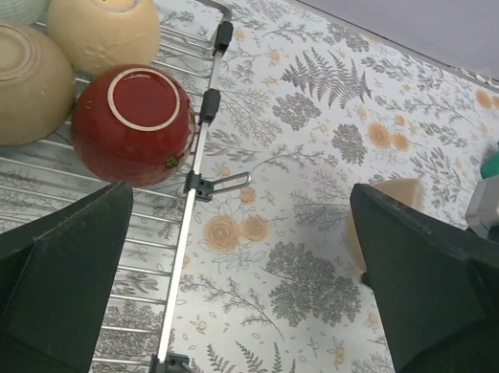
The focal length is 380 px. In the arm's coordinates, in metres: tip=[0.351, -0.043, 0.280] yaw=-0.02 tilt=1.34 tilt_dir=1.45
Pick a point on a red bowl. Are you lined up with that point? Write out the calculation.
Red bowl: at (133, 115)
Spot straight below the gripper: (135, 267)
Error right in the picture ≈ -0.032 m
Error up in the picture ≈ 0.103 m
Picture right, in the arm's axes = (cos(yaw), sin(yaw)) = (cos(-0.02), sin(-0.02)) = (1.000, -0.020)
Picture up, in the arm's axes = (-sin(yaw), cos(yaw)) = (0.020, 1.000)
Move = error right · picture right + error up · picture up = -0.032 · (1.000, -0.020) + 0.103 · (0.020, 1.000) = (-0.030, 0.104) m
Goal = tip + move = (0.351, -0.043) + (-0.030, 0.104) = (0.321, 0.061) m
Distance to move = √((-0.030)² + 0.104²) = 0.108 m
Lined up (within 0.02 m)? 0.108 ≥ 0.02, so no
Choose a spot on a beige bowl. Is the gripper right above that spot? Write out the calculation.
Beige bowl: at (103, 23)
Spot straight below the gripper: (135, 267)
Error right in the picture ≈ -0.069 m
Error up in the picture ≈ 0.191 m
Picture right, in the arm's axes = (cos(yaw), sin(yaw)) = (cos(-0.02), sin(-0.02)) = (1.000, -0.020)
Picture up, in the arm's axes = (-sin(yaw), cos(yaw)) = (0.020, 1.000)
Move = error right · picture right + error up · picture up = -0.069 · (1.000, -0.020) + 0.191 · (0.020, 1.000) = (-0.065, 0.192) m
Goal = tip + move = (0.351, -0.043) + (-0.065, 0.192) = (0.286, 0.149) m
Distance to move = √((-0.065)² + 0.192²) = 0.203 m
Lined up (within 0.02 m)? 0.203 ≥ 0.02, so no
